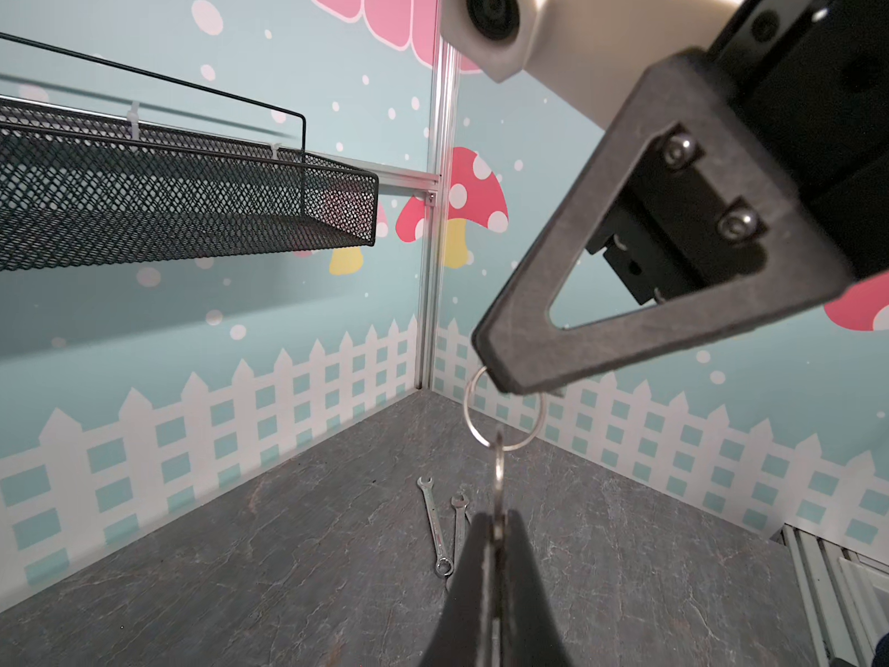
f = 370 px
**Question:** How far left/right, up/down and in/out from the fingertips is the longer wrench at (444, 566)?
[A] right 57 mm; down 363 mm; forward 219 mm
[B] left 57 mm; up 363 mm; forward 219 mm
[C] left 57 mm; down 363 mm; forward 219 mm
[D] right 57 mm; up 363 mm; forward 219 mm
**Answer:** [C]

